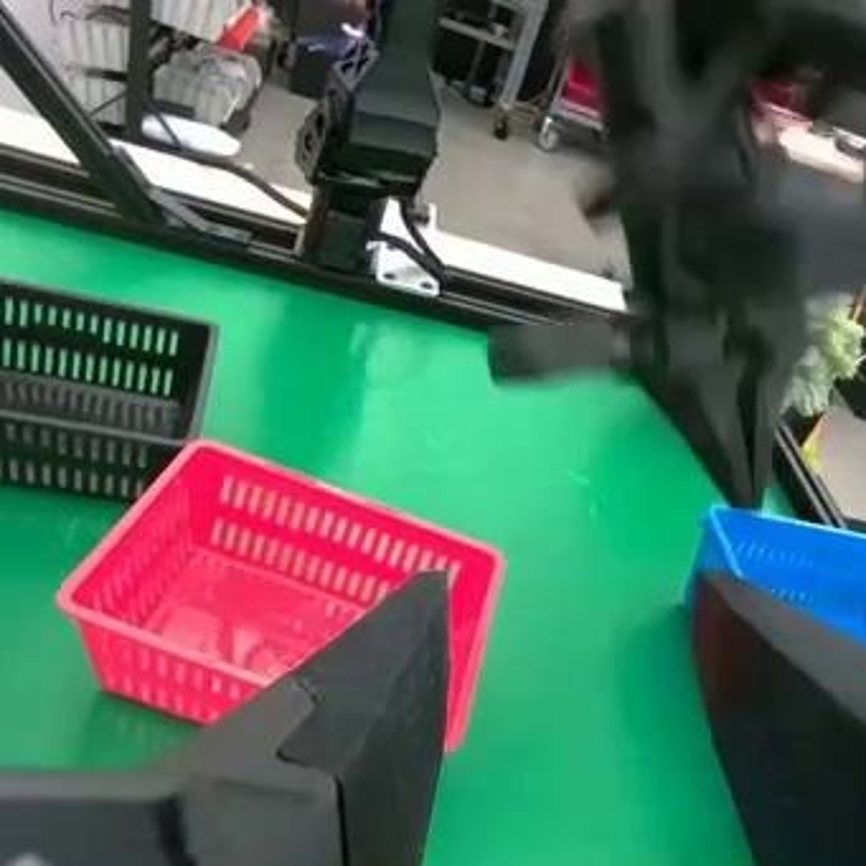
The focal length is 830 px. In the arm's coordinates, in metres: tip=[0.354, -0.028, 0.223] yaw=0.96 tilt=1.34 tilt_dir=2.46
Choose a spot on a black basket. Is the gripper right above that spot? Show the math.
Black basket: at (6, 382)
Going straight down, the gripper lands: below the image
Error right in the image ≈ -0.215 m
Error up in the image ≈ 0.301 m
Image right, in the arm's axes = (cos(yaw), sin(yaw)) = (cos(0.96), sin(0.96)) = (0.574, 0.819)
Image up, in the arm's axes = (-sin(yaw), cos(yaw)) = (-0.819, 0.574)
Move = error right * image right + error up * image up = -0.215 * (0.574, 0.819) + 0.301 * (-0.819, 0.574) = (-0.370, -0.003) m
Target = tip + move = (0.354, -0.028) + (-0.370, -0.003) = (-0.016, -0.031) m
Length of the move = sqrt((-0.370)^2 + (-0.003)^2) = 0.370 m
Lined up (within 0.02 m)? 0.370 >= 0.02, so no
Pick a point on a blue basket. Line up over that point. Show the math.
Blue basket: at (857, 580)
Going straight down, the gripper lands: below the image
Error right in the image ≈ 0.279 m
Error up in the image ≈ 0.293 m
Image right, in the arm's axes = (cos(yaw), sin(yaw)) = (cos(0.96), sin(0.96)) = (0.574, 0.819)
Image up, in the arm's axes = (-sin(yaw), cos(yaw)) = (-0.819, 0.574)
Move = error right * image right + error up * image up = 0.279 * (0.574, 0.819) + 0.293 * (-0.819, 0.574) = (-0.080, 0.397) m
Target = tip + move = (0.354, -0.028) + (-0.080, 0.397) = (0.274, 0.369) m
Length of the move = sqrt((-0.080)^2 + 0.397^2) = 0.405 m
Lined up before the move (within 0.02 m)? 0.405 >= 0.02, so no
